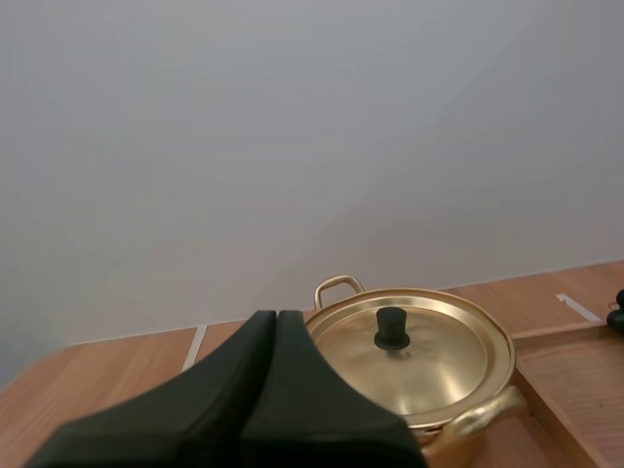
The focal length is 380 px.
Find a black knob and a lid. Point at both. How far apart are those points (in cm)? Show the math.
Black knob: at (391, 336), depth ≈ 28.4 cm
Lid: at (421, 351), depth ≈ 27.8 cm
Offset across the image ≈ 2.3 cm
Depth offset = 28.4 - 27.8 = 0.6 cm
Distance = √(offset across the image² + depth offset²) = √(2.3² + 0.6²) = 2.4 cm
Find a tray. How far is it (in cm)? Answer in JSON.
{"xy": [568, 377], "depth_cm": 31.9}
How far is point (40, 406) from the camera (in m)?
0.399
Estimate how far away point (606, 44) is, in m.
0.417
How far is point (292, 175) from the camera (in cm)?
44.6
